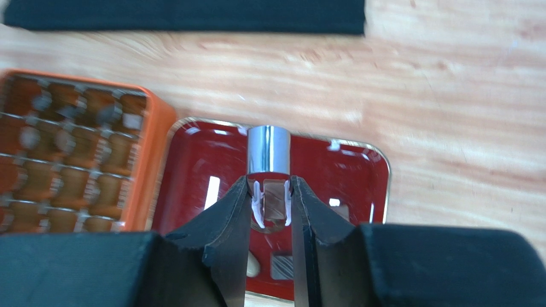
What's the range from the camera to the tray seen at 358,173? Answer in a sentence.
Looking through the camera, the tray seen at 358,173 is about 12 inches away.

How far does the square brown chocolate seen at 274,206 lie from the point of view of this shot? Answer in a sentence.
The camera is separated from the square brown chocolate seen at 274,206 by 5 inches.

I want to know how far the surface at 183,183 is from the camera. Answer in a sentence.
The camera sees the surface at 183,183 at a depth of 12 inches.

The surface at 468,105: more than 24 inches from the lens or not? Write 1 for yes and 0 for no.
0

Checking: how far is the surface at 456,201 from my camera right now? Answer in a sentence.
From where the picture was taken, the surface at 456,201 is about 11 inches away.

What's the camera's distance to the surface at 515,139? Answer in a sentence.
The camera depth at the surface at 515,139 is 11 inches.

